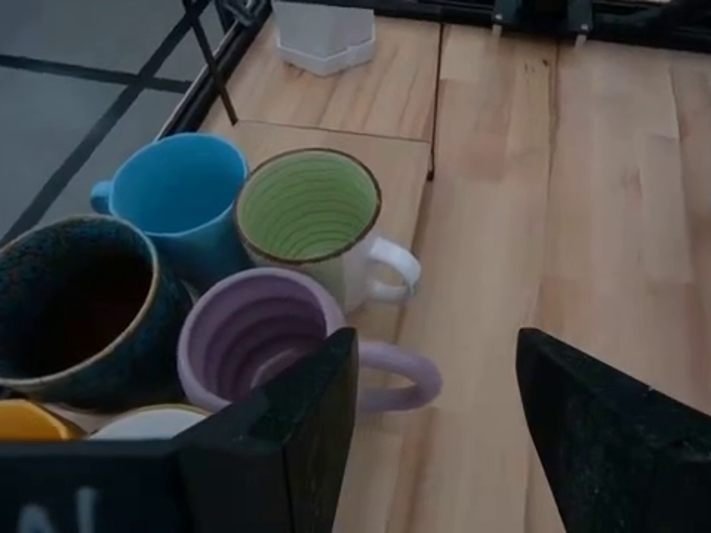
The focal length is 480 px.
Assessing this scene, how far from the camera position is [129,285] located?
0.312 m

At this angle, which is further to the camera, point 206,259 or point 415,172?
point 415,172

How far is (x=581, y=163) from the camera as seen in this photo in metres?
0.488

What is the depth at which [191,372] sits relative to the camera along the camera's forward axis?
235 millimetres

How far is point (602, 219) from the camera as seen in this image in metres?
0.447

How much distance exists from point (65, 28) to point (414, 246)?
2.584 metres

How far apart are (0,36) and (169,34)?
2.475 feet

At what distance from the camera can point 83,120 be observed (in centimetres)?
198.7

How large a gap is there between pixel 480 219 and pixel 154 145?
0.287 m

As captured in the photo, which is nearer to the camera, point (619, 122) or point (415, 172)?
point (415, 172)

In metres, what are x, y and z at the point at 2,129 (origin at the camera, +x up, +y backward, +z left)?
(0.530, -1.984, 1.360)

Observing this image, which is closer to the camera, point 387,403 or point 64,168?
point 387,403

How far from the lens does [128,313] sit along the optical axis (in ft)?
1.057

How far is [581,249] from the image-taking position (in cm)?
43.2

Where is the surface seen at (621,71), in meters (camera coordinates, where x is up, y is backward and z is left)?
(0.242, -0.563, -0.329)

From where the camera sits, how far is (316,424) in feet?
0.235

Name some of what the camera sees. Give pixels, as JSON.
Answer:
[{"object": "clustered mugs", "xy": [221, 282]}]

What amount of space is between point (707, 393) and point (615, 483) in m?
0.382
